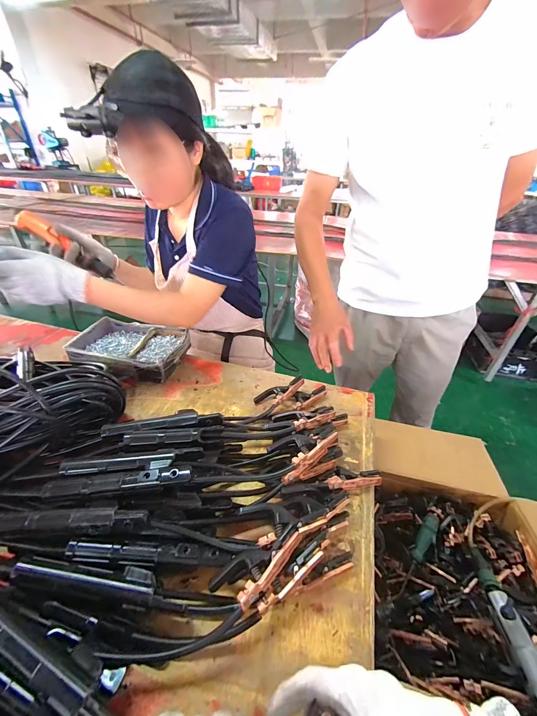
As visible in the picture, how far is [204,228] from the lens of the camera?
659mm

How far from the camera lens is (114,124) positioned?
0.464 m

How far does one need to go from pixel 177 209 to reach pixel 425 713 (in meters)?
0.874

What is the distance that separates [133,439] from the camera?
45.9 centimetres

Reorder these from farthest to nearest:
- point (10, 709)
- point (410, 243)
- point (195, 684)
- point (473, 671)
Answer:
point (410, 243) > point (473, 671) > point (195, 684) > point (10, 709)

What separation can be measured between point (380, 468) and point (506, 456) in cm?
129.5

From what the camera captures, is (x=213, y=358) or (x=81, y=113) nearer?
(x=81, y=113)

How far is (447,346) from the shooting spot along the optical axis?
846 mm

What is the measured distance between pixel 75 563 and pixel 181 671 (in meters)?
0.162

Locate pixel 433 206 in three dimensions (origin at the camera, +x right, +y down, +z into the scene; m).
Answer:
(0.403, -0.368, 0.706)

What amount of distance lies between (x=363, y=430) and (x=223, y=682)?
0.417 meters

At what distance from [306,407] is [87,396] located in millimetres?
419

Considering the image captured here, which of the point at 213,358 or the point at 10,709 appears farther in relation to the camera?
the point at 213,358

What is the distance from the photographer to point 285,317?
2644mm

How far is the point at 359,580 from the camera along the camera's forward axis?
1.252ft

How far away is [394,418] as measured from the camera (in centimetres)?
113.2

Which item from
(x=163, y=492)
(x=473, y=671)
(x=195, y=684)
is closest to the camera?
(x=195, y=684)

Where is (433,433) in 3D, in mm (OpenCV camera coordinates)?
(439, 202, 770)

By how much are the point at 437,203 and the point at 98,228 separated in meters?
2.068

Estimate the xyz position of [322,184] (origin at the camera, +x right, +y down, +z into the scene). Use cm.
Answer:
(13.6, -43.6, 72.8)

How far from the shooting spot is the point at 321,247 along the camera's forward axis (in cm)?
74.6

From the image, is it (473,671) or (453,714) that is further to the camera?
(473,671)

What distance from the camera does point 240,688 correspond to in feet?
0.991
